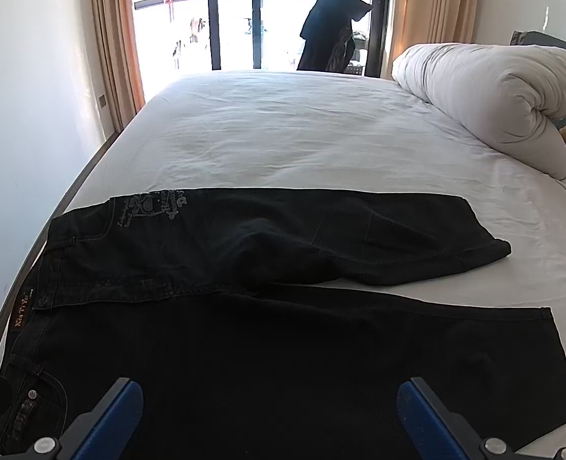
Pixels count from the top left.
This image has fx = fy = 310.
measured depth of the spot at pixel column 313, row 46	183.1 cm
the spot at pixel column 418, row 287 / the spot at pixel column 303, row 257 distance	15.2 cm
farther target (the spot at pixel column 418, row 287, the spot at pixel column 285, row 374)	The spot at pixel column 418, row 287
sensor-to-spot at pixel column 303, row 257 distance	34.9 cm
